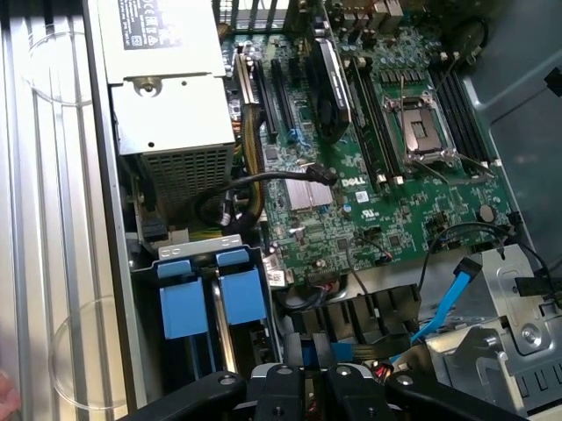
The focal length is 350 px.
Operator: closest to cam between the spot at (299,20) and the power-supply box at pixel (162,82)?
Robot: the power-supply box at pixel (162,82)
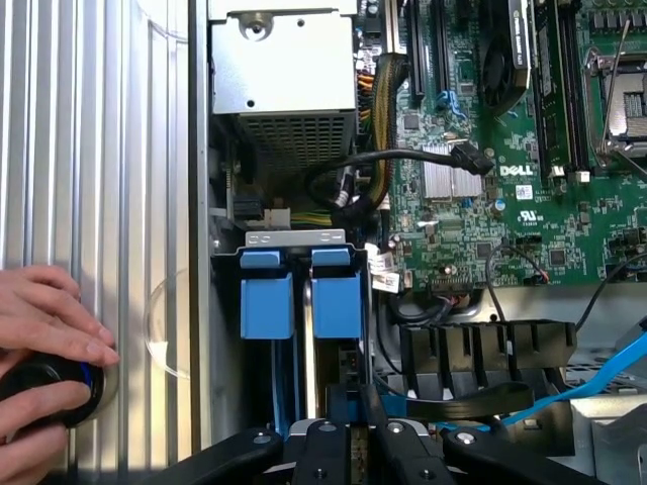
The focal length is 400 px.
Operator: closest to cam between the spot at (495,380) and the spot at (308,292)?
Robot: the spot at (308,292)
